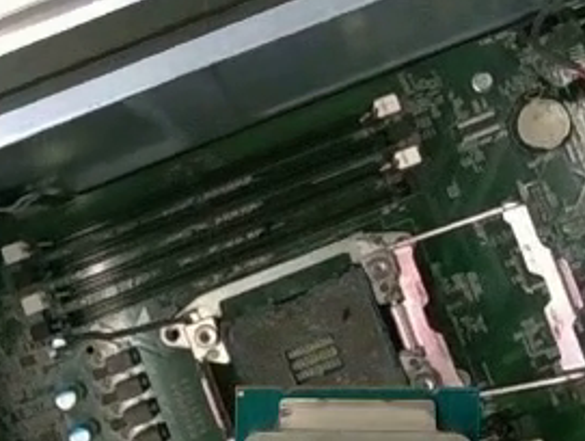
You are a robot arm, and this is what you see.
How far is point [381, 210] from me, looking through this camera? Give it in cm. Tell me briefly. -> I'd estimate 32.8 cm.
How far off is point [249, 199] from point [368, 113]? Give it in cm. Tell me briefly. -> Looks like 5.6 cm.
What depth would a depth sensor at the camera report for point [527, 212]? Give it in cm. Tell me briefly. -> Estimated at 32.3 cm.
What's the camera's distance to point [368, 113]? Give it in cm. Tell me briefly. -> That's 32.3 cm.
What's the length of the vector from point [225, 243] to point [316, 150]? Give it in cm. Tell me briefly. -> About 4.9 cm, straight-line.
